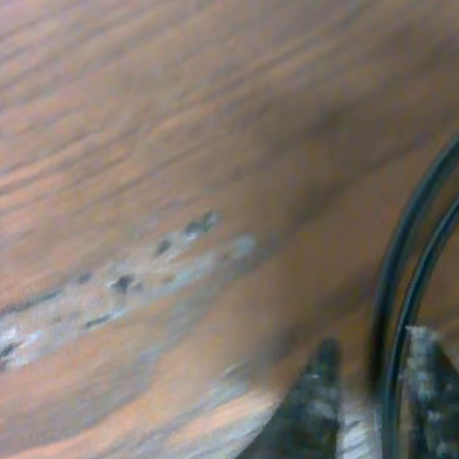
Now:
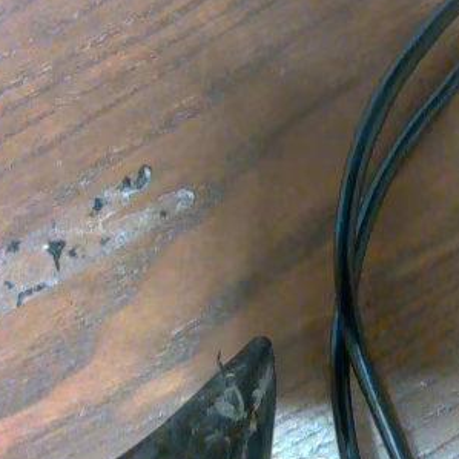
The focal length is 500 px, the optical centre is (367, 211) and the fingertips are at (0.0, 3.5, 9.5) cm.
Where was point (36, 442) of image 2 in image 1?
out of view
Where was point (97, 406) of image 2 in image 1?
[149, 435]
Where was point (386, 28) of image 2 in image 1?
[442, 99]
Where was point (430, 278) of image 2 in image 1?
out of view
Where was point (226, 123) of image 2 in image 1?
[288, 178]
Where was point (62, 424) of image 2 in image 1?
[115, 450]
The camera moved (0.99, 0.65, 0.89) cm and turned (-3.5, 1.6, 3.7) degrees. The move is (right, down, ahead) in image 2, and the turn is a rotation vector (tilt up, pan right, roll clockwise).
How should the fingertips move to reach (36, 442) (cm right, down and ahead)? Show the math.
Same point in image 1: out of view, so can't triangulate
Estimated depth ≈ 12.3 cm
Right of the camera ≈ -8.3 cm
Down from the camera ≈ 5.8 cm
From the fingertips = (right, down, depth) − fingertips = (-8.3, 5.8, 12.3) − (0.0, 3.5, 9.5) = (-8.3, 2.3, 2.8) cm
Is that point where the fingertips would close? no
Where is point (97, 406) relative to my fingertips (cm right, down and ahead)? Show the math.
Same point in image 1: (149, 435)
Lens distortion: small
With the camera's turn undone = (149, 435) rotated by (3.5, -1.6, -3.7) degrees = (152, 415)
Parallax in x = 152 − 97 = 55 px
Pixels from centre = 152 − 367 = -215 px
Depth = (focal length × move right − pixels from centre × move ahead) ÷ parallax = (500 × 0.99 − (-215) × 0.89) ÷ 55 = (495 − (-191.35)) ÷ 55 = 686.35 ÷ 55 = 12.5 cm
Right of the camera = (x − centre x) × depth ÷ focal length = (97 − 367) × 12.5 ÷ 500 = -6.8 cm
Down from the camera = (y − centre y) × depth ÷ focal length = (406 − 211) × 12.5 ÷ 500 = 4.9 cm
From the fingertips = (right, down, depth) − fingertips = (-6.8, 4.9, 12.5) − (0.0, 3.5, 9.5) = (-6.8, 1.4, 3.0) cm
Is that point where the fingertips would close? no
